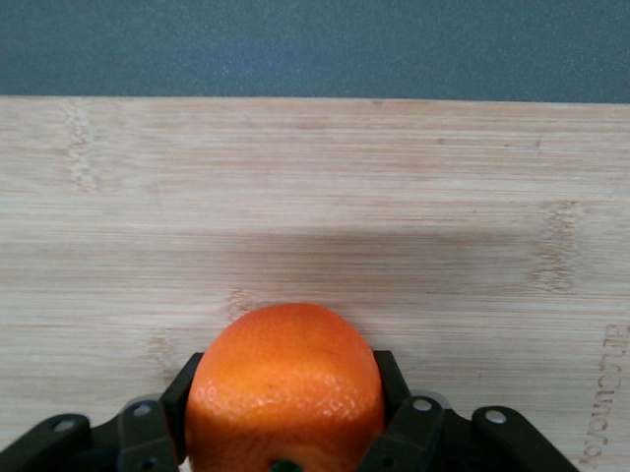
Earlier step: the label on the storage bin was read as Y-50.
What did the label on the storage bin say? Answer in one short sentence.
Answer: The label on the storage bin said Y-50.
Can you estimate how far the spot at pixel column 538, row 355 is from the board at pixel column 315, row 197? Answer in a sentence.
Answer: The 3D distance between the board at pixel column 315, row 197 and the spot at pixel column 538, row 355 comes to 11.3 cm.
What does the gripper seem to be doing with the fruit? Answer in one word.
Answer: Grasping
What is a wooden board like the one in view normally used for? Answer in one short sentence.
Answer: It is normally used as a surface for cutting food.
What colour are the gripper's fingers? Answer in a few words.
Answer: Black.
